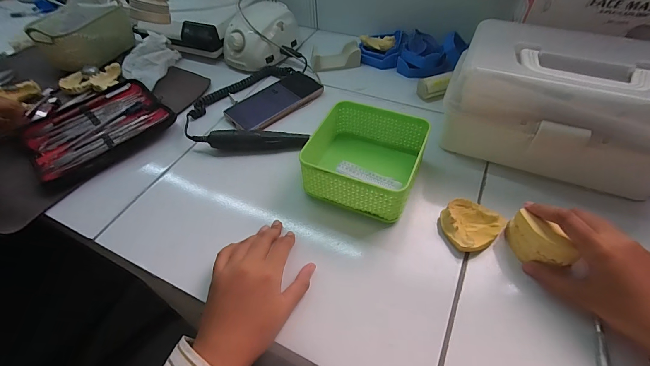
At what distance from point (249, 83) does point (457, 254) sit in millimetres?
442

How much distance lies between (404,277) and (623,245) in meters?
0.191

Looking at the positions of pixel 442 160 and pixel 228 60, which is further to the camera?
pixel 228 60

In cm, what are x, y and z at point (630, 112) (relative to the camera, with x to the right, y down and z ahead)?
(31.9, -7.4, 33.4)

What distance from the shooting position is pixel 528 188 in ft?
1.386

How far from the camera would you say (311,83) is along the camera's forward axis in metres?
0.554

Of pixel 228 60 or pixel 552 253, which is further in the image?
pixel 228 60

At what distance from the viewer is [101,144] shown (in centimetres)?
47.8

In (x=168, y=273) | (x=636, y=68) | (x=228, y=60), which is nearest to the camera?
(x=636, y=68)

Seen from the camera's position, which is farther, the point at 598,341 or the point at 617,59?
the point at 617,59

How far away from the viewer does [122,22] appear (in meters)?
0.666

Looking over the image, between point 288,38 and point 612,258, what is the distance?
0.575 metres

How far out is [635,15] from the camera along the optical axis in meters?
0.379

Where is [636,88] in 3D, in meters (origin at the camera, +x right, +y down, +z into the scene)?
(0.322, -0.098, 0.331)

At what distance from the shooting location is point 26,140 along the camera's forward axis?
484 millimetres

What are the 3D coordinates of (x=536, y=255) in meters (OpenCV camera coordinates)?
(0.213, 0.073, 0.322)

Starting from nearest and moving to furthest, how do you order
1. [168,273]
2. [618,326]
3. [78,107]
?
[618,326] → [168,273] → [78,107]

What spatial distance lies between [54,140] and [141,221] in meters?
0.206

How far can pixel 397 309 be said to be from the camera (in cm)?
32.4

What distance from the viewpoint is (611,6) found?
14.96 inches

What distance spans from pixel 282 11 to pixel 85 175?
428 millimetres

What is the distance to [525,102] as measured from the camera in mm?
357

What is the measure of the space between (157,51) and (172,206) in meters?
0.336
